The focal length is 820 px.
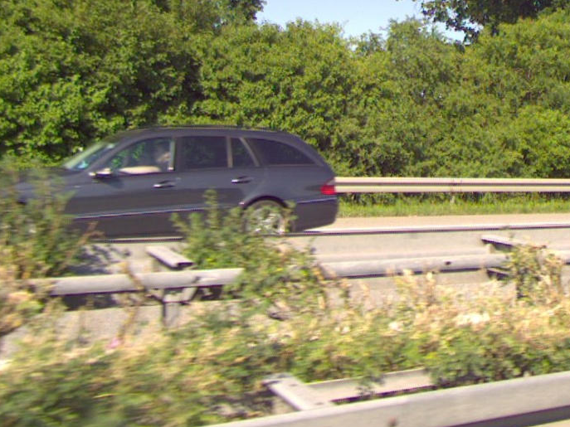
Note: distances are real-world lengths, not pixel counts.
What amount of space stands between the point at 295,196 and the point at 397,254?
580cm

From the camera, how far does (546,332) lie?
288 cm

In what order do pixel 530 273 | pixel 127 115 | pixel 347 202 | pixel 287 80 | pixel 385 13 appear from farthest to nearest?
pixel 385 13 → pixel 287 80 → pixel 127 115 → pixel 347 202 → pixel 530 273

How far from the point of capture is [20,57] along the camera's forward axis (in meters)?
16.2

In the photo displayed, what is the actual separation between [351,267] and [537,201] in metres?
15.9

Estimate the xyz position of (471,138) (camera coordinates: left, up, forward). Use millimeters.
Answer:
(-4967, 1898, 21146)

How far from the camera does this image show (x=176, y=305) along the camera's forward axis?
10.6ft

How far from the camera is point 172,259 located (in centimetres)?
368

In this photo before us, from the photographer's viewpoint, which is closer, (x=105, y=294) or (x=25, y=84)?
(x=105, y=294)

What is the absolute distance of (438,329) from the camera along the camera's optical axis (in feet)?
9.66

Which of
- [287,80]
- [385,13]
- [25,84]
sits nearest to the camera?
[25,84]

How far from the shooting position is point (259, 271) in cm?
371

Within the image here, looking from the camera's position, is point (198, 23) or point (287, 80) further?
point (198, 23)

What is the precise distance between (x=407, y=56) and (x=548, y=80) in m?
6.19

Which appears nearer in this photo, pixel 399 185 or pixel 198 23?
pixel 399 185

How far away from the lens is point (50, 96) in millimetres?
16293

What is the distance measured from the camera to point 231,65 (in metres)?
18.3

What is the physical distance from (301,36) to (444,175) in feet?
33.4

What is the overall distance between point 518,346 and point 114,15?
1597 centimetres

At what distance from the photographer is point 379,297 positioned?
351 cm

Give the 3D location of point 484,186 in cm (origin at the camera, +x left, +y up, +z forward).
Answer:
(-289, 37, 1156)

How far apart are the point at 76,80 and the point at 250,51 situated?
401 cm

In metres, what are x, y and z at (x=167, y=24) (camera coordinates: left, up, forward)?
(2.45, 3.86, 17.53)
